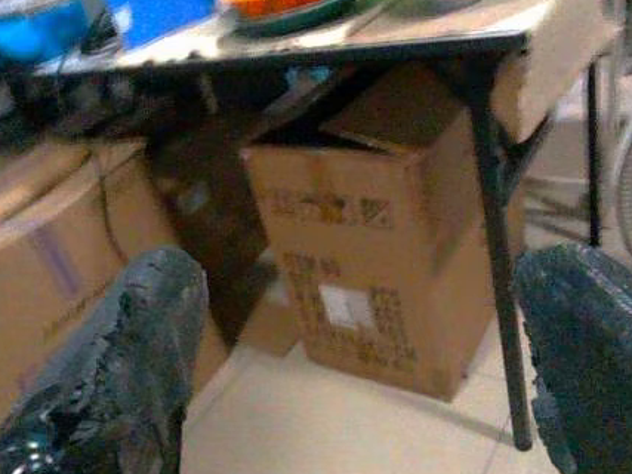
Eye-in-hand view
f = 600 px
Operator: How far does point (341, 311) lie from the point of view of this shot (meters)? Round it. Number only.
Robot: 1.04
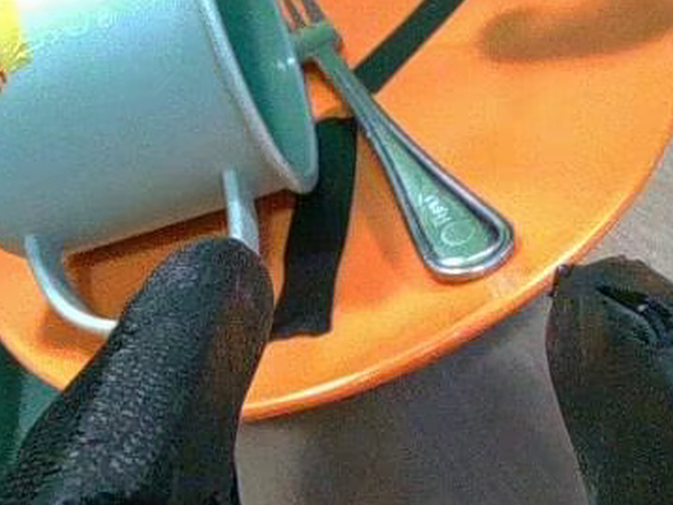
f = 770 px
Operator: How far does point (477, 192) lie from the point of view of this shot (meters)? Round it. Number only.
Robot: 0.18
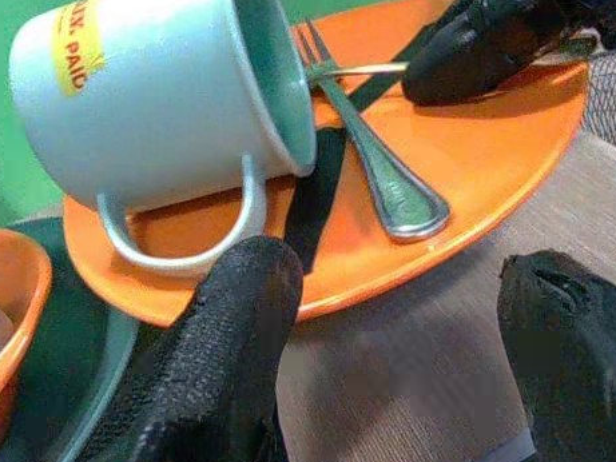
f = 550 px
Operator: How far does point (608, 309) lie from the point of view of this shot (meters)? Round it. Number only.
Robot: 0.07
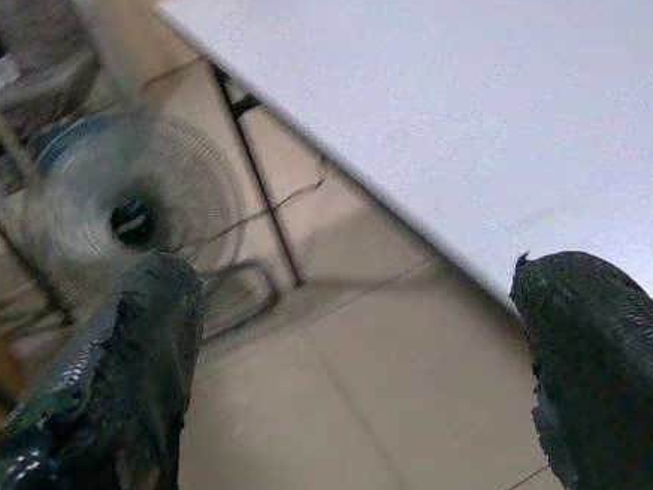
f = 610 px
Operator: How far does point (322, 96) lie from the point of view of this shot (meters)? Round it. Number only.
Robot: 0.47
